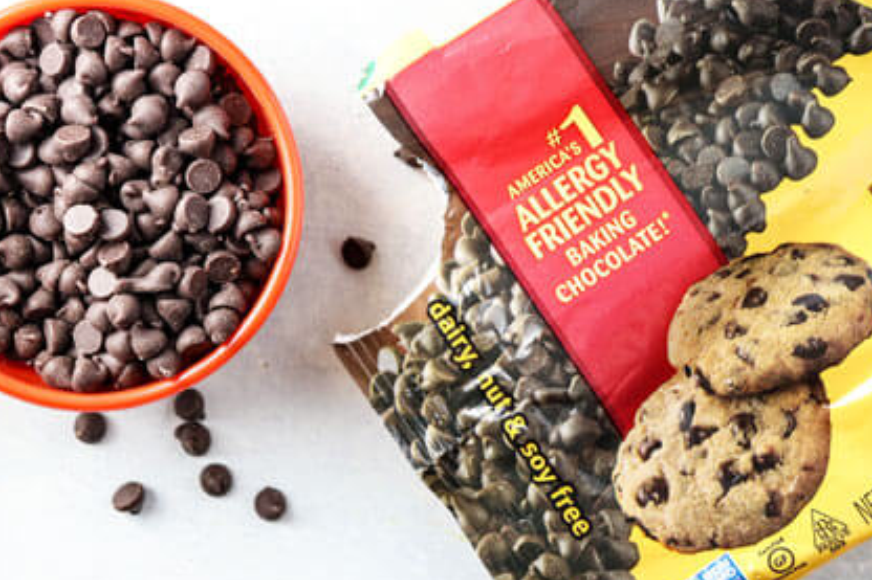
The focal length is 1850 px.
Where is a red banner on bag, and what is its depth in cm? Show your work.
Pixel: (562, 191)
Endpoints: (470, 32), (667, 375)
Apparent span = sqrt((667 - 470)^2 + (375 - 32)^2) = 396 px
Actual span: about 7.6 cm
Depth = focal length * actual span / apparent span = 1850 * 7.6 / 396 = 35.5 cm
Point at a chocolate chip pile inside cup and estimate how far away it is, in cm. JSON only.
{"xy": [97, 199], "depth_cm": 35.7}
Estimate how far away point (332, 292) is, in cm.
39.5
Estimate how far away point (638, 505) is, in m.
0.352
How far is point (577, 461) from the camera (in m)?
0.355
